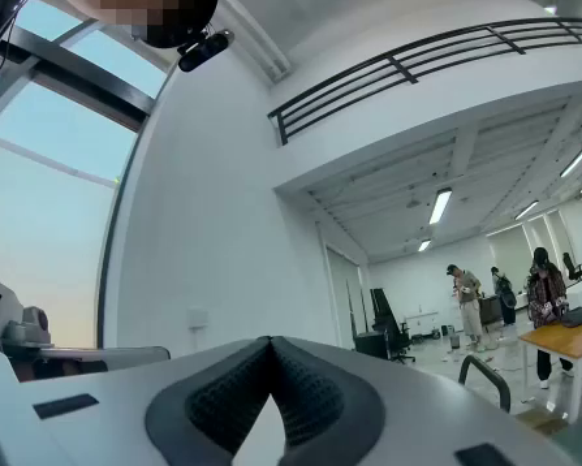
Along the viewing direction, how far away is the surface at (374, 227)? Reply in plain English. The surface at (374, 227) sits about 380.1 cm away.
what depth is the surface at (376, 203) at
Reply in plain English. Around 287.7 cm.
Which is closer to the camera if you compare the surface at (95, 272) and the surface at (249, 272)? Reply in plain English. That would be the surface at (95, 272).
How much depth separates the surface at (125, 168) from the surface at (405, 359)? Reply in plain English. 255.0 cm behind.
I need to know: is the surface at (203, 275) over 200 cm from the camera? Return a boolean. false
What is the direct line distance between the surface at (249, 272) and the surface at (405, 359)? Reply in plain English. It's about 422.9 cm.
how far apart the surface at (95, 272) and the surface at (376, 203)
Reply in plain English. Straight line: 320.1 cm.
